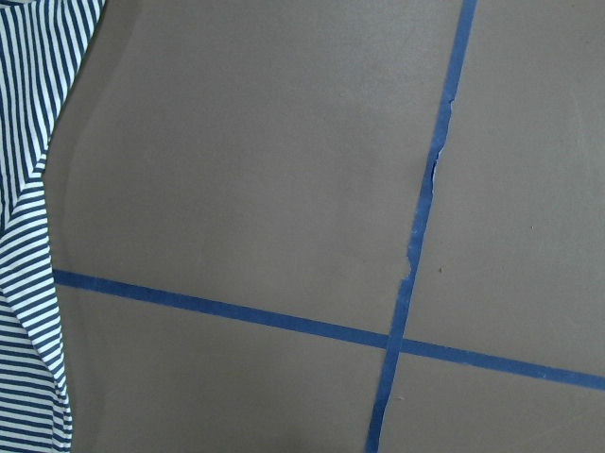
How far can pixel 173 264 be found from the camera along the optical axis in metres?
0.30

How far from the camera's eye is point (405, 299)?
1.008ft

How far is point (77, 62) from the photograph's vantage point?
0.28 meters

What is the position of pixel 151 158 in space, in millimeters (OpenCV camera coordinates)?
(-102, -45, 295)

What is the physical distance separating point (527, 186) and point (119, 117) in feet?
0.95

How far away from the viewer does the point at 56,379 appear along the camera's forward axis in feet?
0.90

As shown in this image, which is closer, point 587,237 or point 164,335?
point 164,335

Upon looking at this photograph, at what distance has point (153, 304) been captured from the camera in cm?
29.4

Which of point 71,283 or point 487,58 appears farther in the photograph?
point 487,58

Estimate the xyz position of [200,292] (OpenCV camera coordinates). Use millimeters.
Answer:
(-70, 46, 297)

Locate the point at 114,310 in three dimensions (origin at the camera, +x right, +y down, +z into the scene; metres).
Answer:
(-0.126, 0.058, 0.293)

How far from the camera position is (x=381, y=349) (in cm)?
30.6

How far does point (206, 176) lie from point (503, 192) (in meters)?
0.21

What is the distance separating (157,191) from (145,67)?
0.08 m

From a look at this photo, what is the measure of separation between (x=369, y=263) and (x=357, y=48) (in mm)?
151

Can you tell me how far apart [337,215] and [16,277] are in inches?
8.18

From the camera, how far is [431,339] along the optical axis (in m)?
0.31

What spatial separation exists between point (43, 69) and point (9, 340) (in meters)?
0.18

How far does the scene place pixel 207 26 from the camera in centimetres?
29.8

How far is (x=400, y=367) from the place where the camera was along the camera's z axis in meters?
0.31
